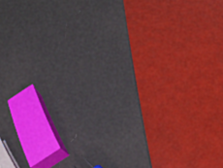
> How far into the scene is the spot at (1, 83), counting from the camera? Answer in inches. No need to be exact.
~10 inches
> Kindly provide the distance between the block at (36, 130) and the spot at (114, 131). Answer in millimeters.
~76 millimeters
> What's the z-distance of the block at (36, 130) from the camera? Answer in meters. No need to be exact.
~0.19 meters
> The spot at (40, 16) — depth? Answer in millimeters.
~333 millimeters
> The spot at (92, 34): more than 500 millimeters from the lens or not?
No
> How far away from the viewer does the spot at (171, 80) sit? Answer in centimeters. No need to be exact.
~108 centimeters
